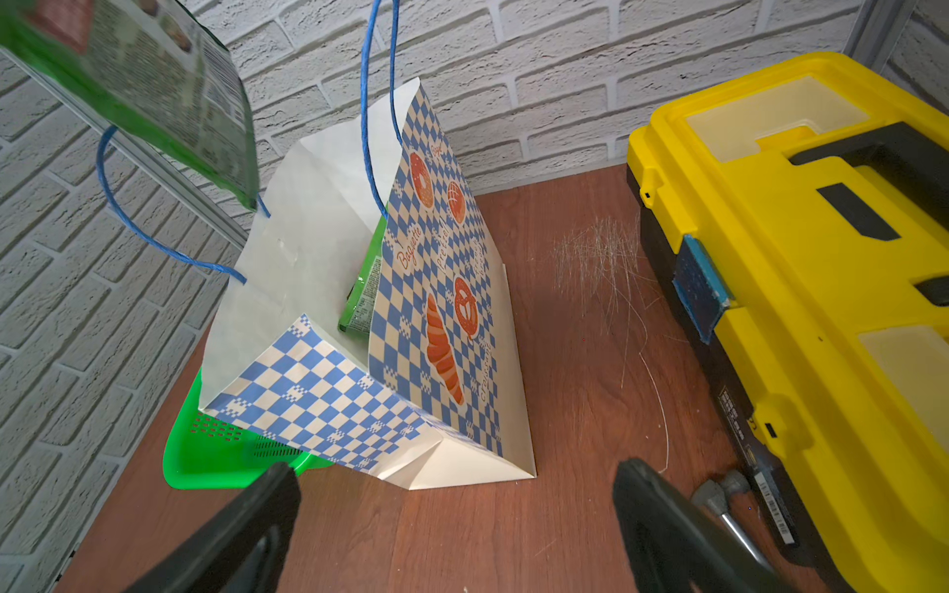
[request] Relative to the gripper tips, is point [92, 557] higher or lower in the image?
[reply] In the image, point [92, 557] appears lower than the gripper tips.
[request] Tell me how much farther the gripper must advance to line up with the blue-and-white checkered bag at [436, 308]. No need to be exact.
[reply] 14 centimetres more.
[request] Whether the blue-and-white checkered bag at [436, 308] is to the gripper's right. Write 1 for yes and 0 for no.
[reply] 0
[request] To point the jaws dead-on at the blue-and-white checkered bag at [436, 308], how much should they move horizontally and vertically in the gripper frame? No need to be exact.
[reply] Move 2 centimetres left and 3 centimetres down.
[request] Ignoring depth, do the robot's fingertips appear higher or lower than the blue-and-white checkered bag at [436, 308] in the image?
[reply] The robot's fingertips are lower in the image.
